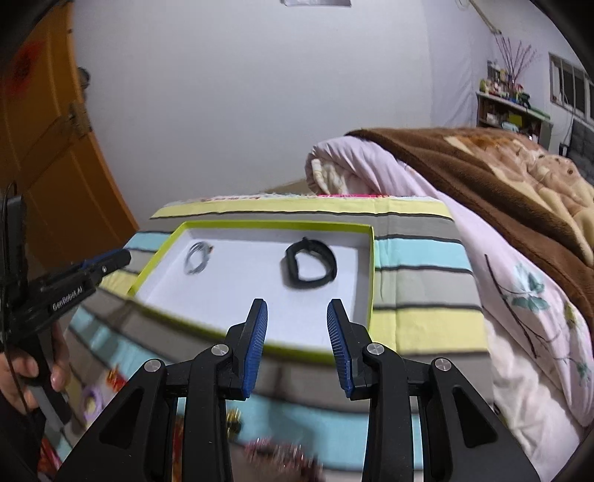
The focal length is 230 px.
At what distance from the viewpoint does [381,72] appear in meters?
1.027

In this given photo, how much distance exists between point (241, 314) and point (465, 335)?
0.750ft

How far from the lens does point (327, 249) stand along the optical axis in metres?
0.257

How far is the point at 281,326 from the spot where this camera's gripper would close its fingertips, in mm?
93

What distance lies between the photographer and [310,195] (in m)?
0.369

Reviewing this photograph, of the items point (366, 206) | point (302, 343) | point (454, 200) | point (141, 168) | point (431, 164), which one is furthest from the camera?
point (141, 168)

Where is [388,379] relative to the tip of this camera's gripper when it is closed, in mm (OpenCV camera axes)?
(29, 5, -69)

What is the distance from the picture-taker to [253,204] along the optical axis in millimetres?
394

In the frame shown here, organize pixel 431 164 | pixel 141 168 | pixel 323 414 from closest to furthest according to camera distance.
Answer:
pixel 323 414, pixel 431 164, pixel 141 168

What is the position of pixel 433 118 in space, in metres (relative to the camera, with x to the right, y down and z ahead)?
(1.064, -1.007, 1.308)

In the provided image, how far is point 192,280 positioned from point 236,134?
3.533 ft

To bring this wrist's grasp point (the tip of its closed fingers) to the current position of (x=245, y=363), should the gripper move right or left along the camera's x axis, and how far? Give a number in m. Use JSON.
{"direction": "left", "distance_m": 0.019}

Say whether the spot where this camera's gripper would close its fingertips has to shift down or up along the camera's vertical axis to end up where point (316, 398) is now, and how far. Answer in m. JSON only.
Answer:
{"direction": "down", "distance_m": 0.086}

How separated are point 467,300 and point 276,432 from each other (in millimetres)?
223

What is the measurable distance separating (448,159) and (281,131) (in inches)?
37.97

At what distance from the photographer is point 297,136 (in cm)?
120.2

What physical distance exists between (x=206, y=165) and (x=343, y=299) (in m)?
1.208

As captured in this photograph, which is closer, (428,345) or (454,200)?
(428,345)

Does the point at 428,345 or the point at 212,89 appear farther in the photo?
the point at 212,89

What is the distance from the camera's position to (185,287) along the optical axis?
270mm

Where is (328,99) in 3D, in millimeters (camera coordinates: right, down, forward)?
(189, -857, 1094)

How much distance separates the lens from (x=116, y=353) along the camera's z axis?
0.203 m

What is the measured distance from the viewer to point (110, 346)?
210 mm

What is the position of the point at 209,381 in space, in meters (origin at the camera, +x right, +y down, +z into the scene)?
(-0.027, 0.042, 0.060)

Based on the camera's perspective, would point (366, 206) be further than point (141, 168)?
No

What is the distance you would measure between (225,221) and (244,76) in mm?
1047

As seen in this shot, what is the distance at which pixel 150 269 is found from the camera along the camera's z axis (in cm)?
27.1
